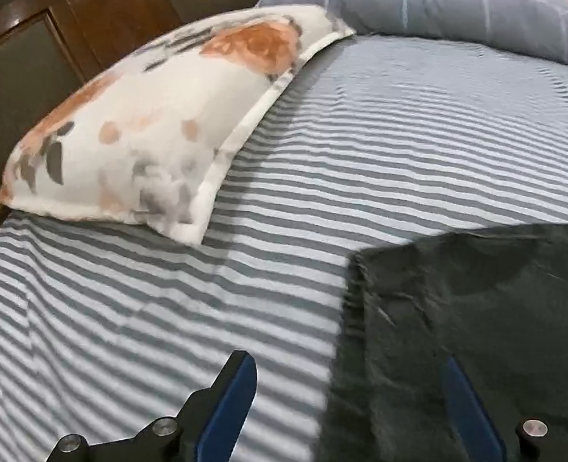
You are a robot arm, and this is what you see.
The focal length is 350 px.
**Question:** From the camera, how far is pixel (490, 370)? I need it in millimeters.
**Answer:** About 177 millimeters

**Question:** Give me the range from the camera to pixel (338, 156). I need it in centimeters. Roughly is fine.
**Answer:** About 37 centimeters

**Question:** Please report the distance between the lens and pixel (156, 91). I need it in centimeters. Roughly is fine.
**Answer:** About 35 centimeters

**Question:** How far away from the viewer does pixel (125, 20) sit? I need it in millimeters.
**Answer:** About 682 millimeters

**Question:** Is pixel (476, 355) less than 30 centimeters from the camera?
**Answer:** Yes

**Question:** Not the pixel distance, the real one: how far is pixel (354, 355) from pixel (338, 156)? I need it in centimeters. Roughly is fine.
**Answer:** About 22 centimeters

